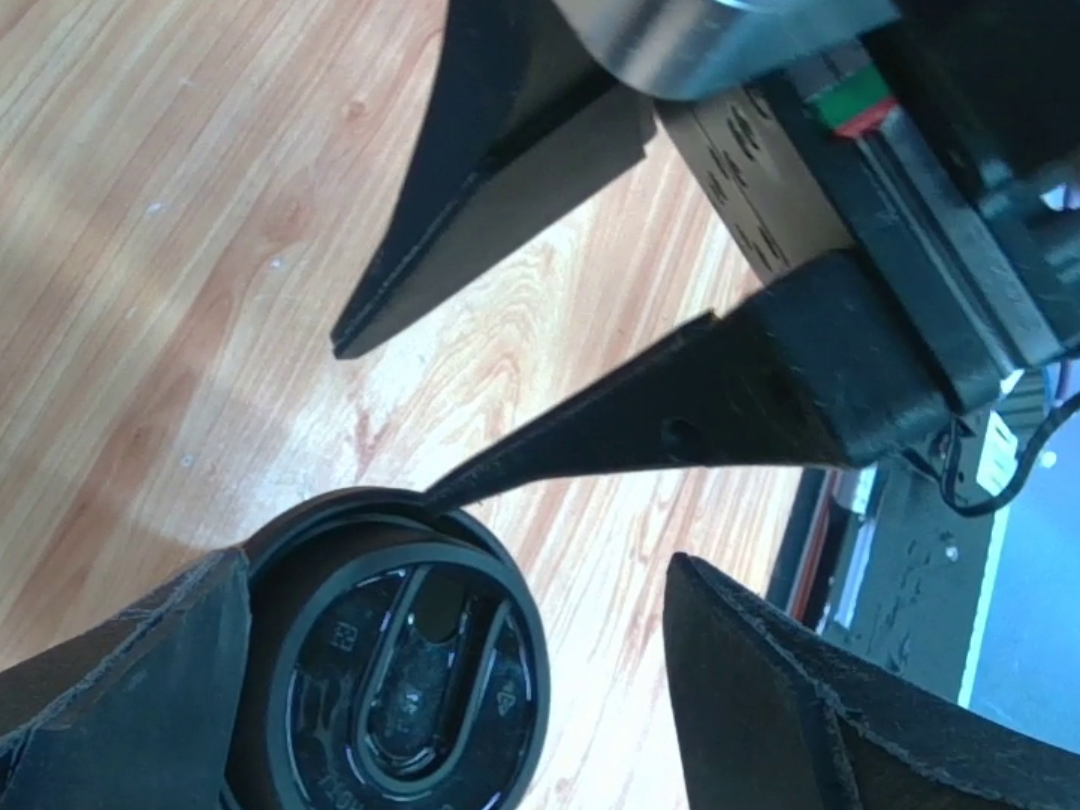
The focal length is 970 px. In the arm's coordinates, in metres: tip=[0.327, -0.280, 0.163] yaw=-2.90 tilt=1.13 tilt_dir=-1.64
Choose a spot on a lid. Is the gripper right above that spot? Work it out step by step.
Lid: at (389, 699)
Going straight down, the gripper lands at: (324, 591)
Offset right in the picture ≈ 0.018 m
Offset up in the picture ≈ -0.021 m
Picture right, in the arm's axes = (cos(yaw), sin(yaw)) = (cos(-2.90), sin(-2.90)) = (-0.971, -0.239)
Picture up, in the arm's axes = (-sin(yaw), cos(yaw)) = (0.239, -0.971)
Move = offset right × picture right + offset up × picture up = 0.018 × (-0.971, -0.239) + (-0.021) × (0.239, -0.971) = (-0.022, 0.016) m
Goal = tip + move = (0.327, -0.280) + (-0.022, 0.016) = (0.305, -0.264) m
Distance to move = √((-0.022)² + 0.016²) = 0.027 m
Lined up (within 0.02 m)? 0.027 ≥ 0.02, so no
